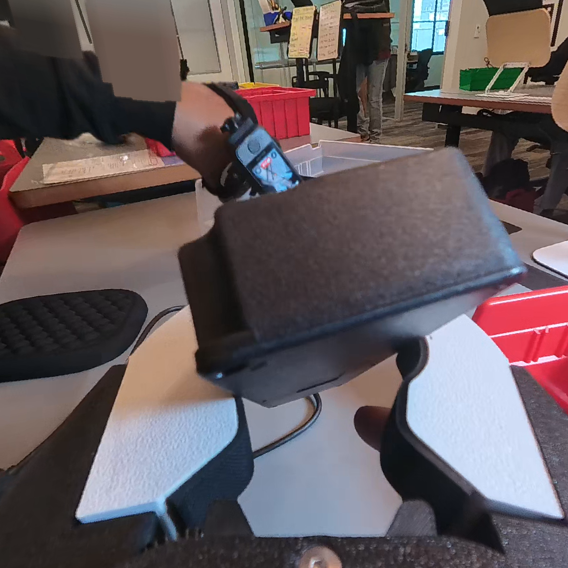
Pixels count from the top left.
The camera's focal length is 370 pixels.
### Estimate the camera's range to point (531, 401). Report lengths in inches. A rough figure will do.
3 inches.

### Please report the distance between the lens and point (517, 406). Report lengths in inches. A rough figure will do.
3 inches.

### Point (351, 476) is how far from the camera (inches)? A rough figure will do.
9 inches.

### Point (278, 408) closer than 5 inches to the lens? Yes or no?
No.

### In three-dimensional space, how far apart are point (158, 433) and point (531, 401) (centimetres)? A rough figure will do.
8 centimetres.

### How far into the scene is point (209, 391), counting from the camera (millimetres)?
83 millimetres.

